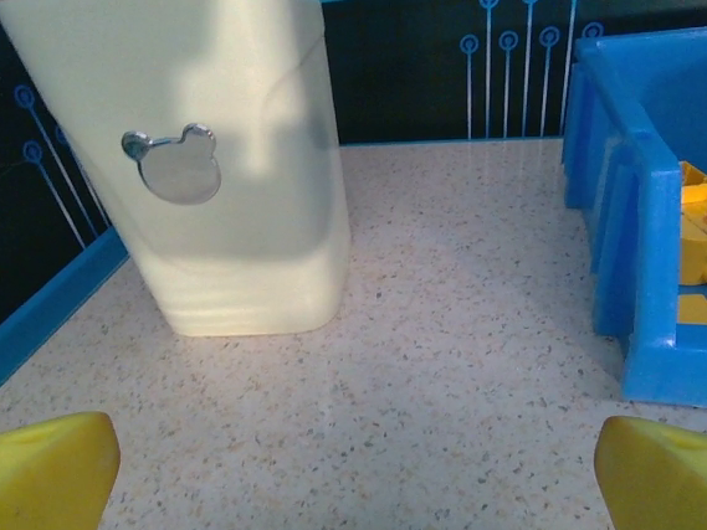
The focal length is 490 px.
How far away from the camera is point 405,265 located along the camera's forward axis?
339 millimetres

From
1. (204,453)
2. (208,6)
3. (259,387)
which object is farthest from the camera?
(259,387)

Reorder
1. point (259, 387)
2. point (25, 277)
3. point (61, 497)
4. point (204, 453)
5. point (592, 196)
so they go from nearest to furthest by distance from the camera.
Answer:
point (61, 497)
point (204, 453)
point (259, 387)
point (592, 196)
point (25, 277)

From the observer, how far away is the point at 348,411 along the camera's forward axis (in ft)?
0.806

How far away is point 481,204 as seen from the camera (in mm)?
392

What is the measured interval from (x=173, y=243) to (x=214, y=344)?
74 mm

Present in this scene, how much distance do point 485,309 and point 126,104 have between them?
0.220m

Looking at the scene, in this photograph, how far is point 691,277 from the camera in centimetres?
27.1

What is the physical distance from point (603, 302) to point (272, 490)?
0.184 metres

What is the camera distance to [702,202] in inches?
11.25

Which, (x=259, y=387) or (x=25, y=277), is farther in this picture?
(x=25, y=277)

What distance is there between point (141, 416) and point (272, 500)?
0.097 meters

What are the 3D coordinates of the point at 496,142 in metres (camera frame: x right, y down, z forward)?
(0.143, -0.123, 0.485)

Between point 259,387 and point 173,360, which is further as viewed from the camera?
point 173,360

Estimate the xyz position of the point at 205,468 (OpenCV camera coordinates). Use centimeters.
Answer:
(-7.1, 9.8, 23.0)

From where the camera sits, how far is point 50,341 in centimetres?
32.6

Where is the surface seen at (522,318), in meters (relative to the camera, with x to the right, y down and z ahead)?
(0.098, 0.031, 0.282)

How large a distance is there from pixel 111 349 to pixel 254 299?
109 mm

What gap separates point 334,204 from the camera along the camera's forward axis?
0.292m

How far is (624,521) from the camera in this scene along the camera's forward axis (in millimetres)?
85

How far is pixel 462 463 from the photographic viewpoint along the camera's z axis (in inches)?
8.44

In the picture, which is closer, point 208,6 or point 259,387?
point 208,6

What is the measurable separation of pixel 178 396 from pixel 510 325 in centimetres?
19.3
